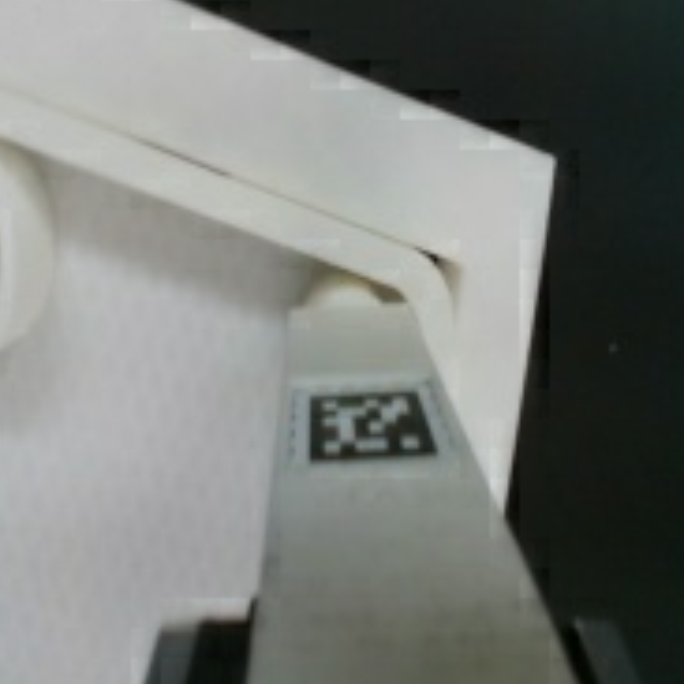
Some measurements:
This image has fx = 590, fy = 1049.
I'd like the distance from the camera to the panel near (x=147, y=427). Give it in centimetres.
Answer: I'd estimate 18.0 centimetres.
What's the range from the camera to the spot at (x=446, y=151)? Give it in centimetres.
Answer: About 15.3 centimetres from the camera.
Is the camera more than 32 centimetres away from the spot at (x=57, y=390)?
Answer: nope
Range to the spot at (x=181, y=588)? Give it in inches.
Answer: It's 7.3 inches away.
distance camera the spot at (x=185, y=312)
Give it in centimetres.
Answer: Roughly 17.7 centimetres from the viewpoint.
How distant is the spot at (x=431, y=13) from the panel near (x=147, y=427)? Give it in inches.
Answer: I get 4.4 inches.
